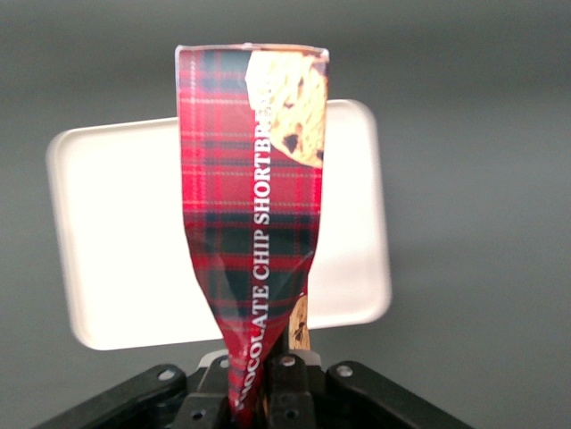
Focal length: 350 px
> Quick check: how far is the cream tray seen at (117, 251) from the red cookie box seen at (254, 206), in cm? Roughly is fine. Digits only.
40
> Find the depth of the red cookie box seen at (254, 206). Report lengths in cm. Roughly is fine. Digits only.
9
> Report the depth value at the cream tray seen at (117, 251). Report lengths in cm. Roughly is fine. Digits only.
43
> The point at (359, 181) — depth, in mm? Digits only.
414
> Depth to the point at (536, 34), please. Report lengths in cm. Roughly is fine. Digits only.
40
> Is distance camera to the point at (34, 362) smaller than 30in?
yes
